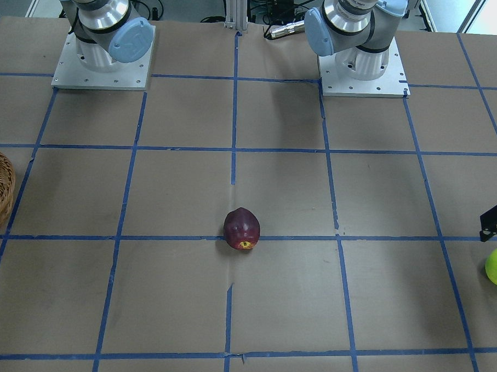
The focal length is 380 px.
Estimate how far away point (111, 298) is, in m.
0.773
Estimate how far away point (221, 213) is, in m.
0.873
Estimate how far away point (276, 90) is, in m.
1.084
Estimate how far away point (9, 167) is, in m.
0.839
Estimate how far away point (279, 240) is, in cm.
85.5
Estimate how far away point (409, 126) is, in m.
1.038
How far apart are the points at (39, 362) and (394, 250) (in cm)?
75.1
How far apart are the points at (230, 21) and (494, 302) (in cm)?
101.6
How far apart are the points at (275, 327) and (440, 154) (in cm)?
61.1
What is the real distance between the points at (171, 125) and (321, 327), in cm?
61.2
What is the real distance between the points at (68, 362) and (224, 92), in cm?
72.7
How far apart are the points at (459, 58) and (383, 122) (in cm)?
37.4
